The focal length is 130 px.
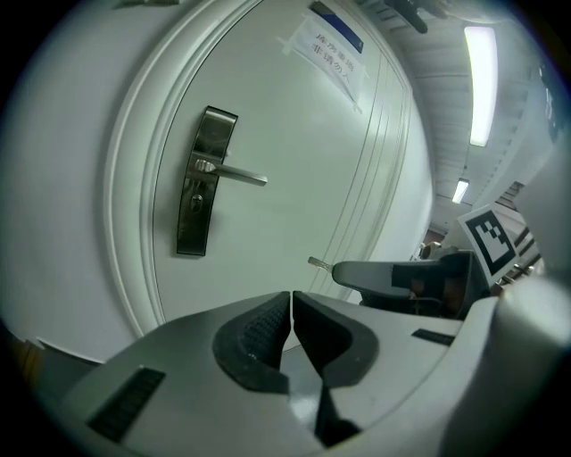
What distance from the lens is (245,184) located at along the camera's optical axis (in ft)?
0.981

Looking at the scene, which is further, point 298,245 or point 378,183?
point 378,183

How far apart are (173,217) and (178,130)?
7.10 inches

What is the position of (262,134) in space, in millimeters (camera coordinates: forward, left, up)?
(275, 59, 217)

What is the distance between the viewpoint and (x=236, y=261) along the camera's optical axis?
0.351m

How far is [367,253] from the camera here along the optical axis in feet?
2.388

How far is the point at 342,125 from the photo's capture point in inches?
14.47

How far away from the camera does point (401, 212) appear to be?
0.815 m

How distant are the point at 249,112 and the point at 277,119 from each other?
69 mm

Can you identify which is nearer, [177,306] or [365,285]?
[365,285]

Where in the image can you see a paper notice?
[329, 45]

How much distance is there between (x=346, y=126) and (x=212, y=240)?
54.5 cm

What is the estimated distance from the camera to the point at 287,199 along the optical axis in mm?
368

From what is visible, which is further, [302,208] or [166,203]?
[302,208]

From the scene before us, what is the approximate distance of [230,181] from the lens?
0.918 feet

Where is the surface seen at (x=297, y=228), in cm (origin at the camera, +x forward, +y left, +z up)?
(41.8, -3.0, -0.3)

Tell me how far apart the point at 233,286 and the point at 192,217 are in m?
0.237

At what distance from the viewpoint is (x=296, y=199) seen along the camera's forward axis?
1.255 ft
